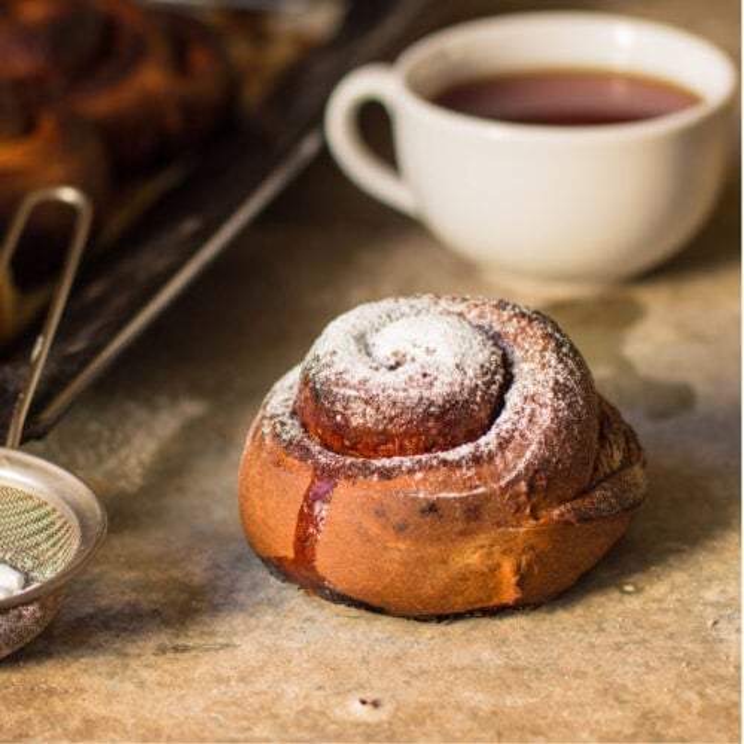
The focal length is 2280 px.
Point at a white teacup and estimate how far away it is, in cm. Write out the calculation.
Position in the image: (546, 165)
Edges: (326, 136), (728, 154)
Span in pixels = sqrt((728 - 326)**2 + (154 - 136)**2) = 402 px
Real span ~ 11.4 cm
Depth = focal length * real span / span in pixels = 2280 * 11.4 / 402 = 64.7 cm
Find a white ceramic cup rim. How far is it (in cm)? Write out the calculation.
Position in the image: (572, 29)
Edges: (393, 67), (735, 79)
Span in pixels = sqrt((735 - 393)**2 + (79 - 67)**2) = 342 px
Real span ~ 10.0 cm
Depth = focal length * real span / span in pixels = 2280 * 10.0 / 342 = 66.7 cm
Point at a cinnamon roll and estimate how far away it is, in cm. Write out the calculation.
Position in the image: (439, 460)
Edges: (240, 472), (639, 451)
Span in pixels = sqrt((639 - 240)**2 + (472 - 451)**2) = 400 px
Real span ~ 9.2 cm
Depth = focal length * real span / span in pixels = 2280 * 9.2 / 400 = 52.4 cm
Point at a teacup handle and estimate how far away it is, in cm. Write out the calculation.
Position in the image: (354, 142)
Edges: (351, 72), (387, 204)
Span in pixels = sqrt((387 - 351)**2 + (204 - 72)**2) = 137 px
Real span ~ 4.1 cm
Depth = focal length * real span / span in pixels = 2280 * 4.1 / 137 = 68.2 cm
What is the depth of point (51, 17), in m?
0.698
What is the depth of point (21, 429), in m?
0.556
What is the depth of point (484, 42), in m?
0.681
